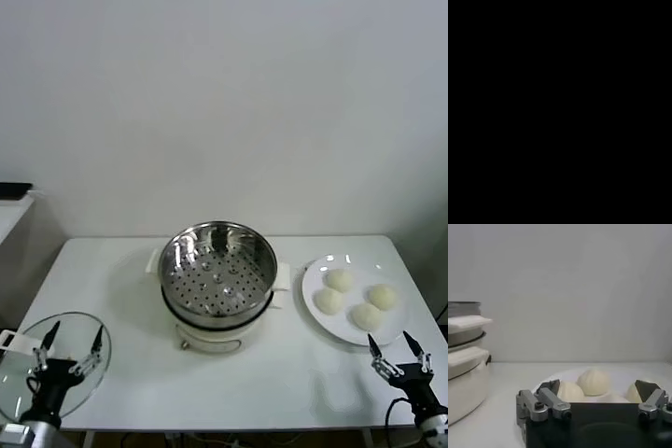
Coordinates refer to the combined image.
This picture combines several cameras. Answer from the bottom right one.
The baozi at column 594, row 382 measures 7.2 centimeters across.
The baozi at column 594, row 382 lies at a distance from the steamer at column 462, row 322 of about 26.9 centimeters.
